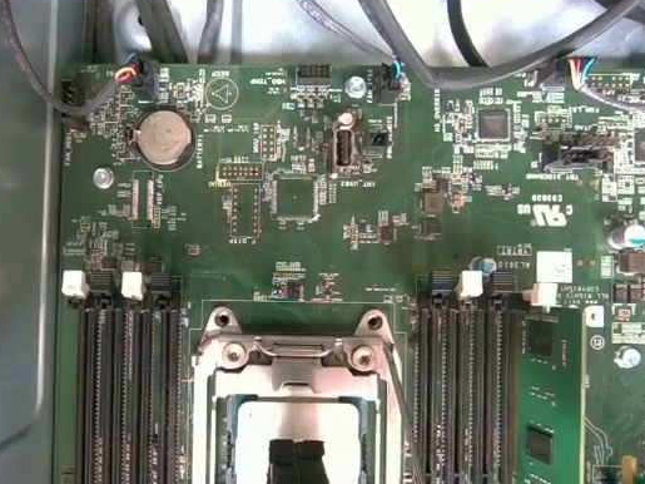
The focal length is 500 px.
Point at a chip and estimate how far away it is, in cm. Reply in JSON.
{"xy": [537, 439], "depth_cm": 16.2}
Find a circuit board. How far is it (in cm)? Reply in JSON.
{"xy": [303, 197], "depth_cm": 18.5}
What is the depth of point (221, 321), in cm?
18.4
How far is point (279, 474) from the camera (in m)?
0.134
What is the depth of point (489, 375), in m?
0.178
